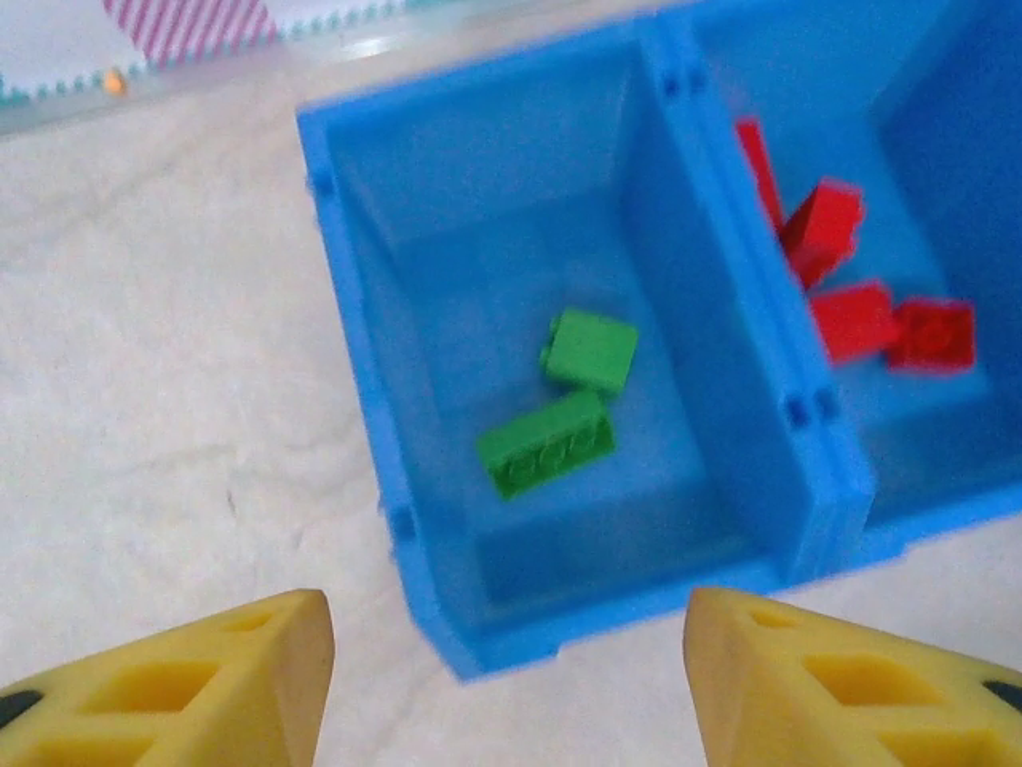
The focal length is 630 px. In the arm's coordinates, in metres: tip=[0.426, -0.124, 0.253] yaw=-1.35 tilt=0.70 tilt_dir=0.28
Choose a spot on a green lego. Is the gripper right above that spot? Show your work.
Green lego: pixel (569, 432)
Spot straight below the gripper: (528, 567)
Gap right in the image ≈ 0.022 m
Gap up in the image ≈ 0.064 m
Image right, in the arm's axes = (cos(yaw), sin(yaw)) = (cos(-1.35), sin(-1.35)) = (0.219, -0.976)
Image up, in the arm's axes = (-sin(yaw), cos(yaw)) = (0.976, 0.219)
Move = gap right × image right + gap up × image up = 0.022 × (0.219, -0.976) + 0.064 × (0.976, 0.219) = (0.067, -0.007) m
Goal = tip + move = (0.426, -0.124) + (0.067, -0.007) = (0.493, -0.131) m
Length of the move = √(0.067² + (-0.007)²) = 0.067 m
Lined up (within 0.02 m)? 0.067 ≥ 0.02, so no
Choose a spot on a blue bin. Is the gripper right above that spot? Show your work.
Blue bin: pixel (508, 190)
Spot straight below the gripper: (528, 567)
Gap right in the image ≈ -0.007 m
Gap up in the image ≈ 0.193 m
Image right, in the arm's axes = (cos(yaw), sin(yaw)) = (cos(-1.35), sin(-1.35)) = (0.219, -0.976)
Image up, in the arm's axes = (-sin(yaw), cos(yaw)) = (0.976, 0.219)
Move = gap right × image right + gap up × image up = -0.007 × (0.219, -0.976) + 0.193 × (0.976, 0.219) = (0.187, 0.049) m
Goal = tip + move = (0.426, -0.124) + (0.187, 0.049) = (0.613, -0.075) m
Length of the move = √(0.187² + 0.049²) = 0.193 m
Lined up (within 0.02 m)? 0.193 ≥ 0.02, so no
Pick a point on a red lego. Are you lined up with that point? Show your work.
Red lego: pixel (938, 328)
Spot straight below the gripper: (528, 567)
Gap right in the image ≈ 0.204 m
Gap up in the image ≈ 0.112 m
Image right, in the arm's axes = (cos(yaw), sin(yaw)) = (cos(-1.35), sin(-1.35)) = (0.219, -0.976)
Image up, in the arm's axes = (-sin(yaw), cos(yaw)) = (0.976, 0.219)
Move = gap right × image right + gap up × image up = 0.204 × (0.219, -0.976) + 0.112 × (0.976, 0.219) = (0.154, -0.175) m
Goal = tip + move = (0.426, -0.124) + (0.154, -0.175) = (0.580, -0.299) m
Length of the move = √(0.154² + (-0.175)²) = 0.233 m
Lined up (within 0.02 m)? 0.233 ≥ 0.02, so no
